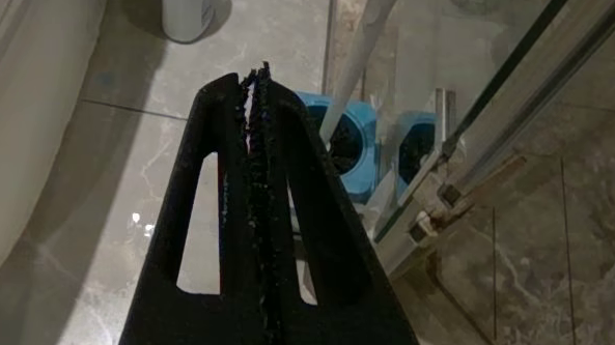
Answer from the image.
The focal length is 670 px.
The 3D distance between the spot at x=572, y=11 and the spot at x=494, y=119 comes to 8.3 centimeters.
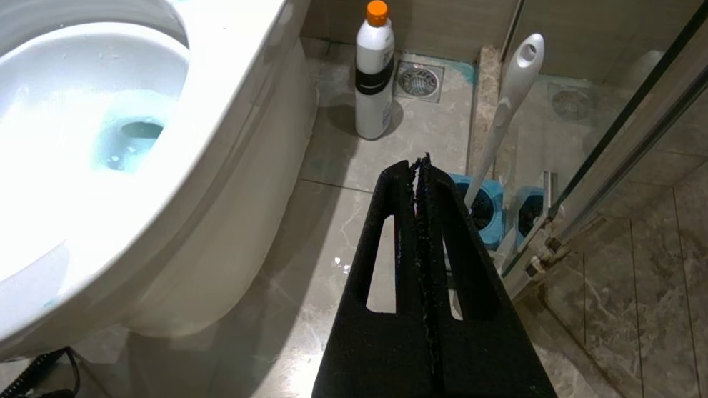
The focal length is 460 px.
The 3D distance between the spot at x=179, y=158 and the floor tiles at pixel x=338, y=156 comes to 50.1 centimeters.
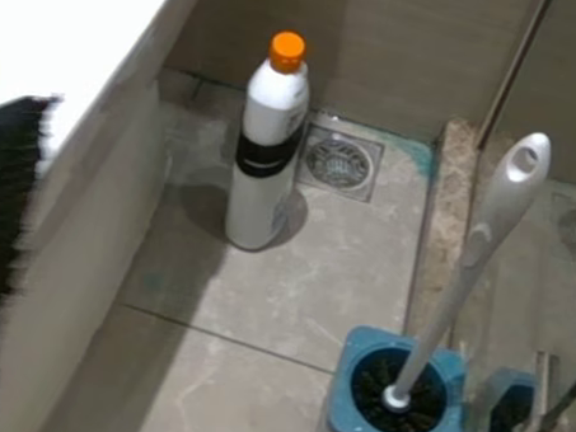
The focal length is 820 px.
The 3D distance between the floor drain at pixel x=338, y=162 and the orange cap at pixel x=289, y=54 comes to 30.8 centimeters.
